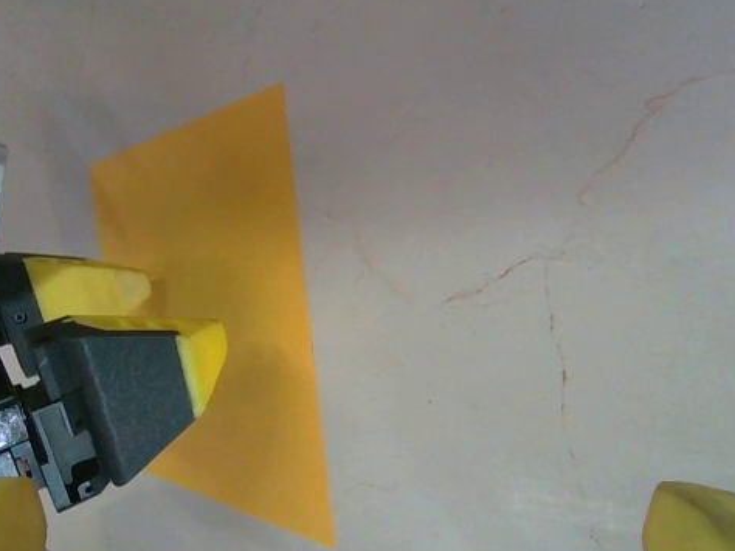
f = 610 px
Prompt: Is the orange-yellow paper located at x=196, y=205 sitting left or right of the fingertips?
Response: Left.

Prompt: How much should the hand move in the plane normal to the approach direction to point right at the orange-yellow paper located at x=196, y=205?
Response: 7.3 cm left, then 2.5 cm down.

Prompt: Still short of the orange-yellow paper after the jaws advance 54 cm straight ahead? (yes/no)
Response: No.

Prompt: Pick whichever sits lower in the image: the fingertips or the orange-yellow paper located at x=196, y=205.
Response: The fingertips.

